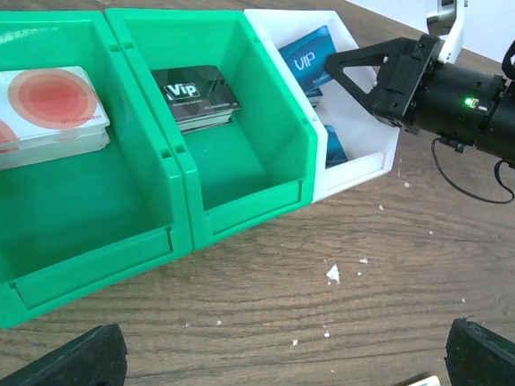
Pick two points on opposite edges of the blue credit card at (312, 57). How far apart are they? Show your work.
Actual size ≈ 4.9 cm
Opposite edges: (302, 37), (326, 82)
Size in the image = √((326 − 302)² + (82 − 37)²) = 51 px
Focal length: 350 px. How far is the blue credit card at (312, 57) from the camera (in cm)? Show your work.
Distance = focal length × actual size ÷ size in the image = 350 × 4.9 ÷ 51 = 33.6 cm
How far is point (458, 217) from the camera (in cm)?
45.9
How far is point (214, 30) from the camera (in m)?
0.307
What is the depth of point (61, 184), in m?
0.265
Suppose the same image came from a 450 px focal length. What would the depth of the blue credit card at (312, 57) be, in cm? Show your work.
Distance = focal length × actual size ÷ size in the image = 450 × 4.9 ÷ 51 = 43.2 cm
